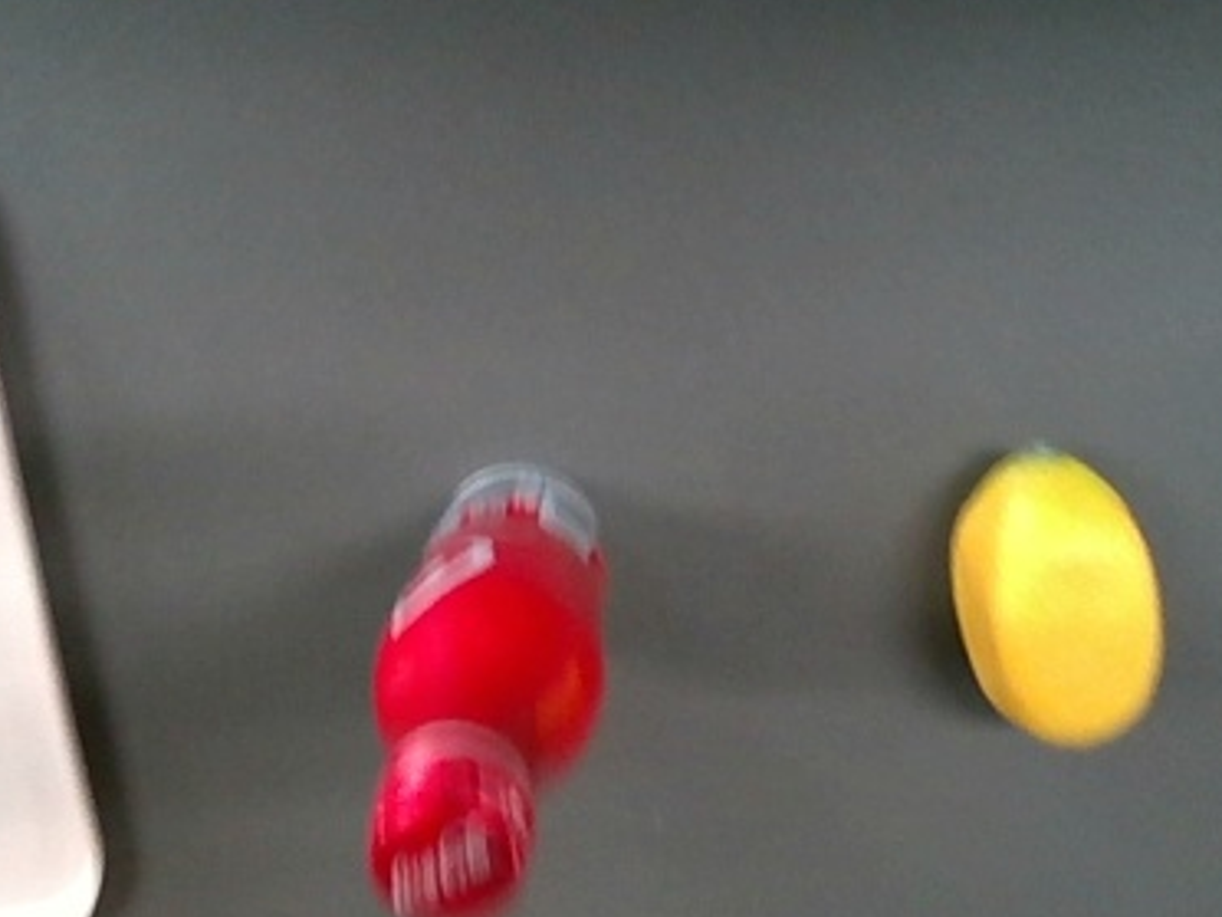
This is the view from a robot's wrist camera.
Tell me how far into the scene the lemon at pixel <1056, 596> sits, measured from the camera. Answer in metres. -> The depth is 0.334 m.
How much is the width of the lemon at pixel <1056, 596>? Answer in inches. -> roughly 2.1 in
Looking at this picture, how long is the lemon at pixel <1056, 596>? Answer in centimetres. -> 8.3 cm, roughly.
